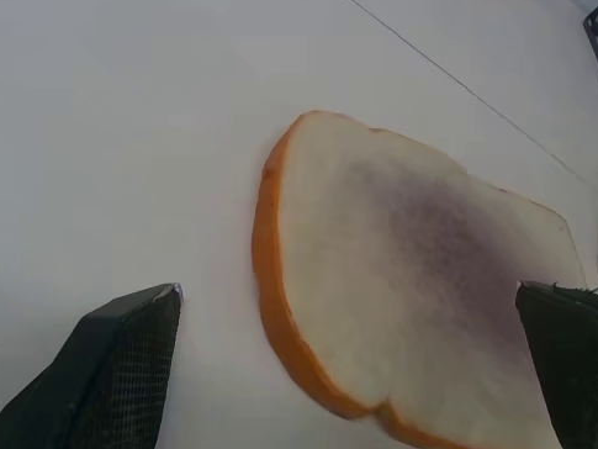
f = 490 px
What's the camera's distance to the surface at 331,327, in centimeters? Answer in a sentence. The range from the camera to the surface at 331,327 is 11.0 centimeters.
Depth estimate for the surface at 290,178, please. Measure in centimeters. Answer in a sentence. The distance from the camera to the surface at 290,178 is 12.8 centimeters.
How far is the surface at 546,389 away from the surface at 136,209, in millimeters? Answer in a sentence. The surface at 136,209 lies at a distance from the surface at 546,389 of about 93 millimeters.
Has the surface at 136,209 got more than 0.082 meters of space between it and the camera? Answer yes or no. Yes.
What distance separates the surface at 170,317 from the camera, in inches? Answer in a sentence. The estimated depth of the surface at 170,317 from the camera is 3.6 inches.
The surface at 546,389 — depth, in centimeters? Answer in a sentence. From where the picture was taken, the surface at 546,389 is about 8.5 centimeters away.
